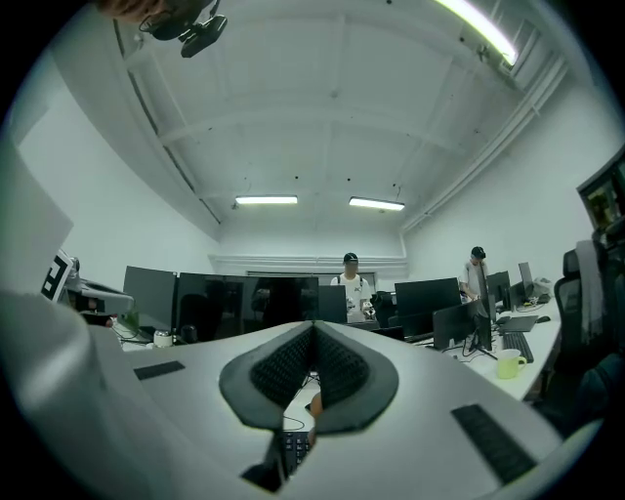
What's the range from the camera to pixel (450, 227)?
About 239 cm.

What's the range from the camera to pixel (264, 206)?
About 359 cm.

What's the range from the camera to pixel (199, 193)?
About 283 cm.

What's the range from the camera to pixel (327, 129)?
About 193 cm.

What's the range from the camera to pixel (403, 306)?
About 88 cm.

